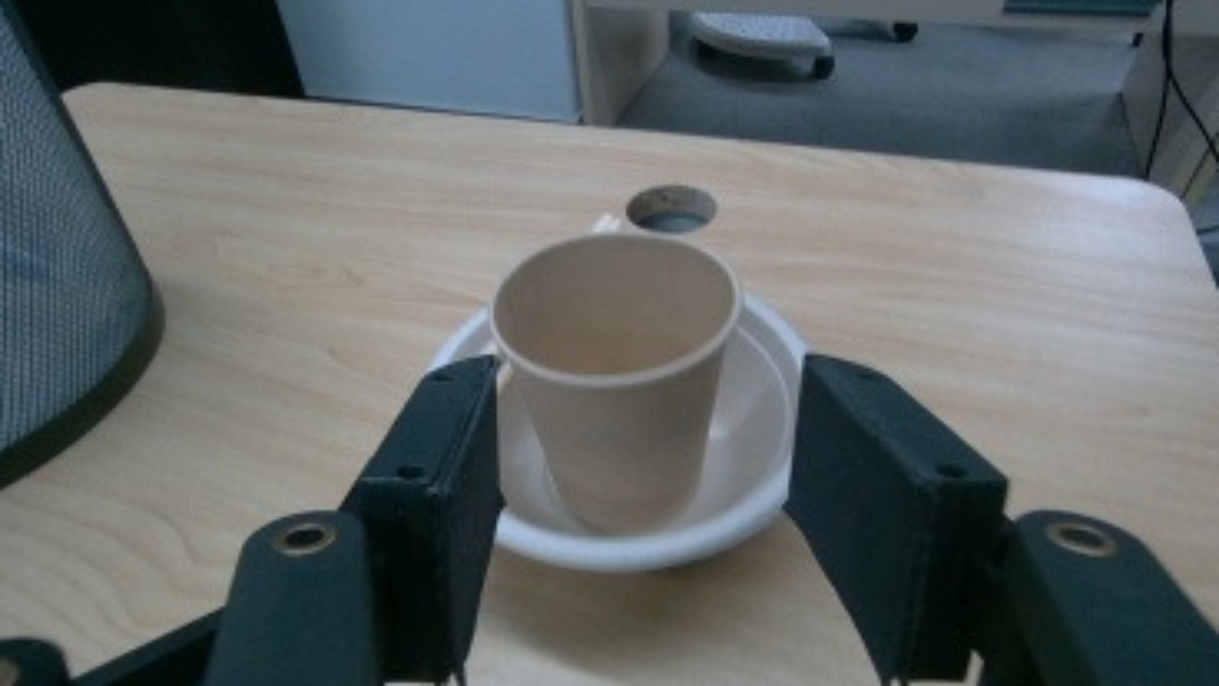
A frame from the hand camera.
What's the real length of the cup, longest dimension? Answer in a sentence.
I'd say 0.095 meters.
Tell me if the cup would slide into a 0.1 meters opening without touching the sides. Write 1 for yes and 0 for no.
1
